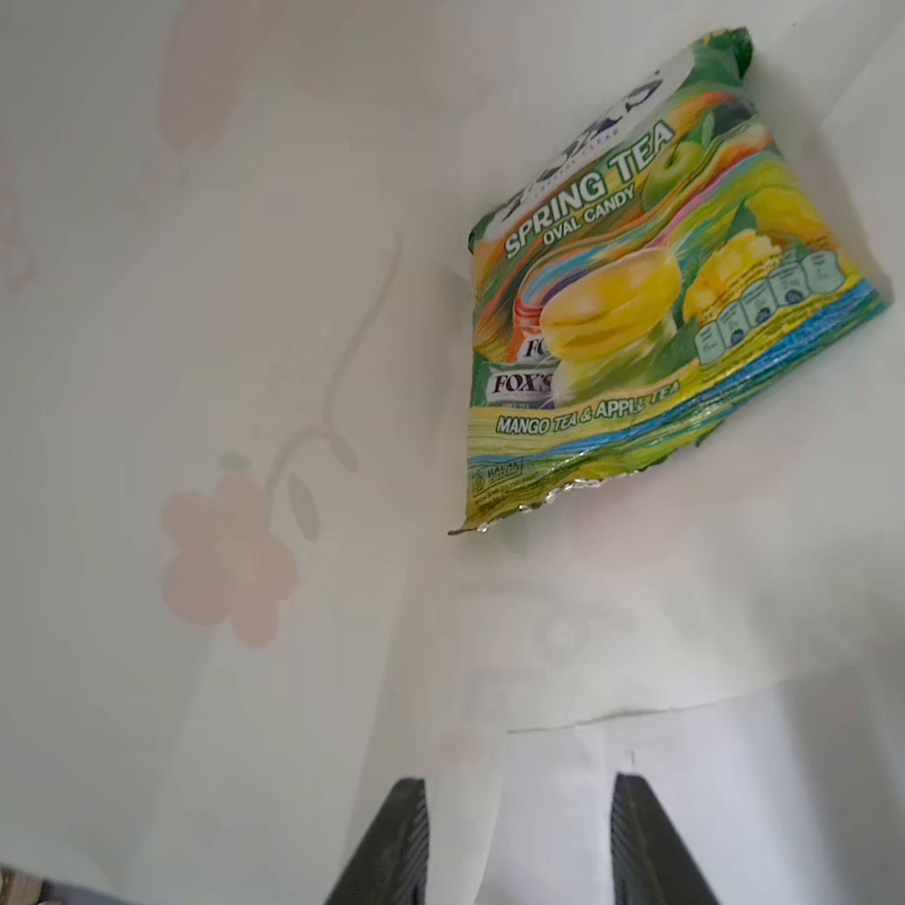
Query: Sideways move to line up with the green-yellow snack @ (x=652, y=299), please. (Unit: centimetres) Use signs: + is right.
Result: 4.9
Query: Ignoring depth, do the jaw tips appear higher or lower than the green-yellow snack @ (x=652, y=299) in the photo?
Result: Lower
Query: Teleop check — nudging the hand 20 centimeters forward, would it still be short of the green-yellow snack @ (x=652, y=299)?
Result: No
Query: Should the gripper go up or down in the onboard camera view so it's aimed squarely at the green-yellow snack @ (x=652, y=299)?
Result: up
